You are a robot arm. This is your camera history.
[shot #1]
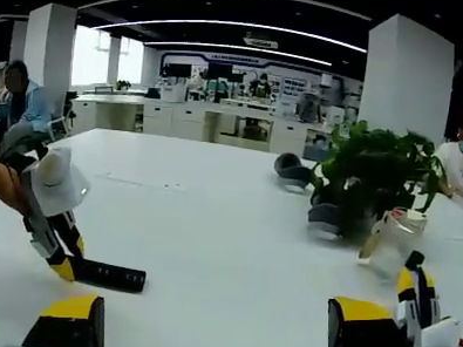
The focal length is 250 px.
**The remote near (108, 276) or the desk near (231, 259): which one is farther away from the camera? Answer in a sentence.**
Out of the remote near (108, 276) and the desk near (231, 259), the one further from the camera is the desk.

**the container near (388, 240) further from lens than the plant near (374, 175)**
No

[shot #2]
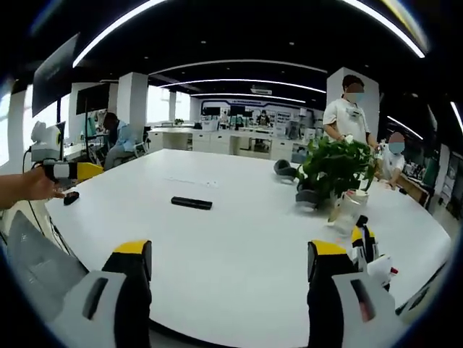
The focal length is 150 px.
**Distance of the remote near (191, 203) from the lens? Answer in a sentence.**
Measured from the camera, the remote near (191, 203) is 51 cm away.

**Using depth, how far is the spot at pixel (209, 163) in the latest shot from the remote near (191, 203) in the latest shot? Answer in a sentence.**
Taking depth into account, the spot at pixel (209, 163) in the latest shot and the remote near (191, 203) in the latest shot are 52 cm apart.

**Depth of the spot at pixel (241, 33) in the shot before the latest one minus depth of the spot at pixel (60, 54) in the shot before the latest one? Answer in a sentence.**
The camera's distance to the spot at pixel (241, 33) in the shot before the latest one is greater than its distance to the spot at pixel (60, 54) in the shot before the latest one by 169 cm.

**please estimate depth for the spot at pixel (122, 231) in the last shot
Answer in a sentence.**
The distance between the camera and the spot at pixel (122, 231) in the last shot comes out to 34 cm.

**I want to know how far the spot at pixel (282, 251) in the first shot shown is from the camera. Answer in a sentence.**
The spot at pixel (282, 251) in the first shot shown appears at a camera distance of 47 cm.

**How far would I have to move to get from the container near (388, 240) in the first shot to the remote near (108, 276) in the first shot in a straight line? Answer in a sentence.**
The container near (388, 240) in the first shot and the remote near (108, 276) in the first shot are 49 cm apart.

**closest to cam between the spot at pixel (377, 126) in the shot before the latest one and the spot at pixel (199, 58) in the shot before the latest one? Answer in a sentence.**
Of the spot at pixel (377, 126) in the shot before the latest one and the spot at pixel (199, 58) in the shot before the latest one, the lower depth value goes to the spot at pixel (377, 126) in the shot before the latest one.

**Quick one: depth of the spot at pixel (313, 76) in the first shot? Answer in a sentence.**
The distance between the camera and the spot at pixel (313, 76) in the first shot comes out to 527 cm.

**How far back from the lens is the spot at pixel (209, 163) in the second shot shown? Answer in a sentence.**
The estimated depth of the spot at pixel (209, 163) in the second shot shown from the camera is 100 cm.

